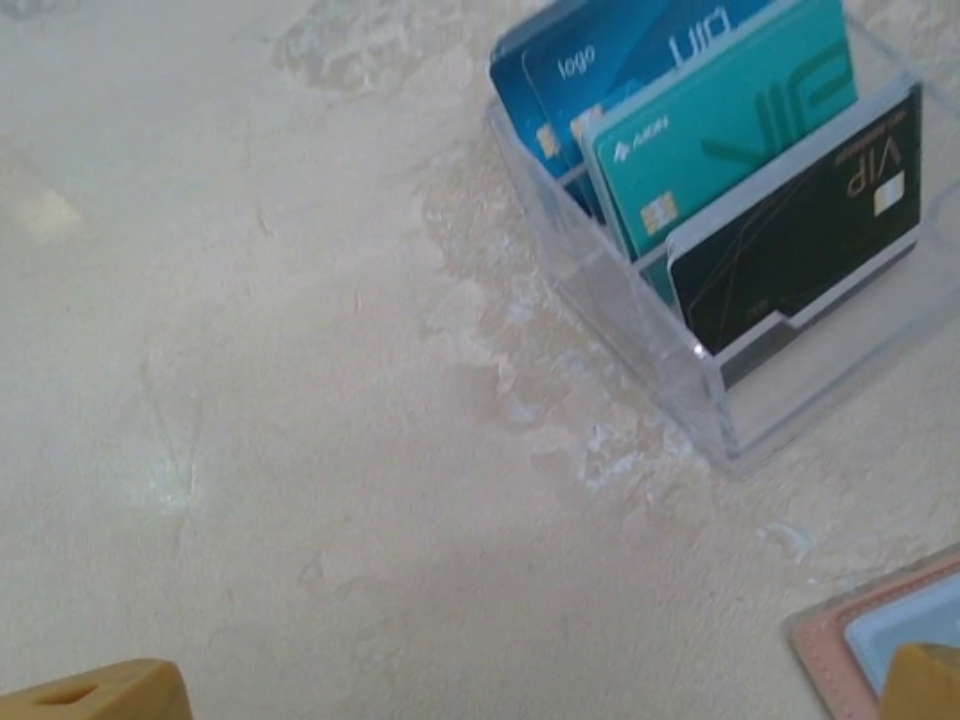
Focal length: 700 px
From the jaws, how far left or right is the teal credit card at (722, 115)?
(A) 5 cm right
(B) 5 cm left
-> (A) 5 cm right
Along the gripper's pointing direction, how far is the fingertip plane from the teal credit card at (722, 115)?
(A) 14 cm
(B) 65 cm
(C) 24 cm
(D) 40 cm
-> (A) 14 cm
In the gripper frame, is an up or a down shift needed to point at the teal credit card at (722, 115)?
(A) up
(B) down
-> (A) up
